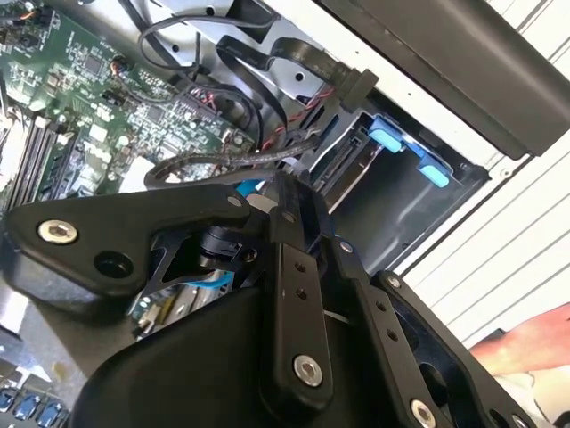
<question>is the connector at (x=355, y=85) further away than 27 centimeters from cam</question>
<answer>no</answer>
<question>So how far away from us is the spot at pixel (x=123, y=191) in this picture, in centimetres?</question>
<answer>34.2</answer>
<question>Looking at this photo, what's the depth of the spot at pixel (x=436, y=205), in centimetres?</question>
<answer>19.6</answer>
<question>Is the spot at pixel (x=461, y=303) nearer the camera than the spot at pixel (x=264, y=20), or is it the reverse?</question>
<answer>spot at pixel (x=264, y=20)</answer>
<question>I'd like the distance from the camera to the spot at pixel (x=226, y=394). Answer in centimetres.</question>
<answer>6.2</answer>
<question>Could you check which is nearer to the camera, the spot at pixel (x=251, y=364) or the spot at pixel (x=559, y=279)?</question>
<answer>spot at pixel (x=251, y=364)</answer>
